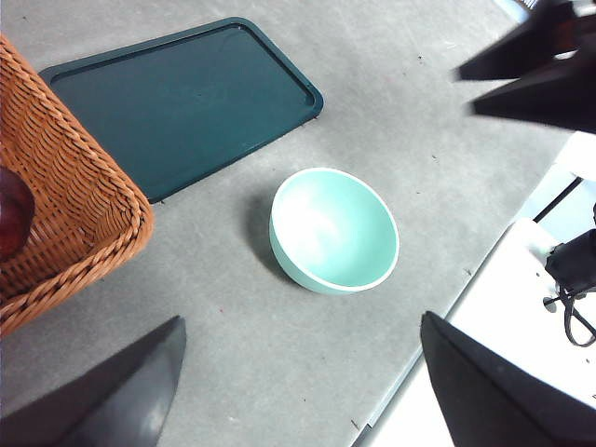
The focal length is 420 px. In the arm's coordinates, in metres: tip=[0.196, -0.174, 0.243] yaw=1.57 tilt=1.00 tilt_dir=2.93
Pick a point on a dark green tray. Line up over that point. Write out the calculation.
Dark green tray: pixel (176, 93)
Going straight down, the gripper lands at: (207, 440)
Offset right in the picture ≈ -0.077 m
Offset up in the picture ≈ 0.314 m
Picture right, in the arm's axes = (cos(yaw), sin(yaw)) = (cos(1.57), sin(1.57)) = (0.001, 1.000)
Picture up, in the arm's axes = (-sin(yaw), cos(yaw)) = (-1.000, 0.001)
Move = offset right * picture right + offset up * picture up = -0.077 * (0.001, 1.000) + 0.314 * (-1.000, 0.001) = (-0.314, -0.077) m
Target = tip + move = (0.196, -0.174) + (-0.314, -0.077) = (-0.118, -0.251) m
Length of the move = sqrt((-0.314)^2 + (-0.077)^2) = 0.323 m
Lined up before the move (within 0.02 m)? 0.323 >= 0.02, so no
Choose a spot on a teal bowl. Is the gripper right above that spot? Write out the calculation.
Teal bowl: pixel (335, 230)
Going straight down, the gripper lands at: (207, 440)
Offset right in the picture ≈ 0.103 m
Offset up in the picture ≈ 0.197 m
Picture right, in the arm's axes = (cos(yaw), sin(yaw)) = (cos(1.57), sin(1.57)) = (0.001, 1.000)
Picture up, in the arm's axes = (-sin(yaw), cos(yaw)) = (-1.000, 0.001)
Move = offset right * picture right + offset up * picture up = 0.103 * (0.001, 1.000) + 0.197 * (-1.000, 0.001) = (-0.197, 0.103) m
Target = tip + move = (0.196, -0.174) + (-0.197, 0.103) = (-0.001, -0.071) m
Length of the move = sqrt((-0.197)^2 + 0.103^2) = 0.222 m
Lined up (within 0.02 m)? 0.222 >= 0.02, so no
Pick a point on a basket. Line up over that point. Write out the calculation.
Basket: pixel (65, 205)
Going straight down, the gripper lands at: (207, 440)
Offset right in the picture ≈ -0.133 m
Offset up in the picture ≈ 0.154 m
Picture right, in the arm's axes = (cos(yaw), sin(yaw)) = (cos(1.57), sin(1.57)) = (0.001, 1.000)
Picture up, in the arm's axes = (-sin(yaw), cos(yaw)) = (-1.000, 0.001)
Move = offset right * picture right + offset up * picture up = -0.133 * (0.001, 1.000) + 0.154 * (-1.000, 0.001) = (-0.154, -0.133) m
Target = tip + move = (0.196, -0.174) + (-0.154, -0.133) = (0.042, -0.307) m
Length of the move = sqrt((-0.154)^2 + (-0.133)^2) = 0.203 m
Lined up before the move (within 0.02 m)? 0.203 >= 0.02, so no
